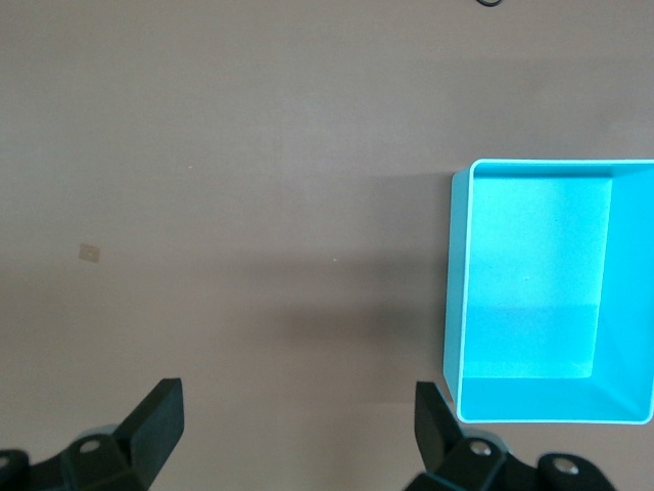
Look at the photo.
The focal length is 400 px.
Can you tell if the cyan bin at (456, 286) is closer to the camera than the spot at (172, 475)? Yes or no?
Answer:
Yes.
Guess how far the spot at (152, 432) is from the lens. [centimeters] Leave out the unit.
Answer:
12.3
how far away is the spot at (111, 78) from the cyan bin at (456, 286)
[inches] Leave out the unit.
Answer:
21.1
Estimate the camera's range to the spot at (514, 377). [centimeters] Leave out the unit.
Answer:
58.0
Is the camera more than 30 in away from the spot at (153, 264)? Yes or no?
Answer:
No.
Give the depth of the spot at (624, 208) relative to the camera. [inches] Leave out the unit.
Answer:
20.2
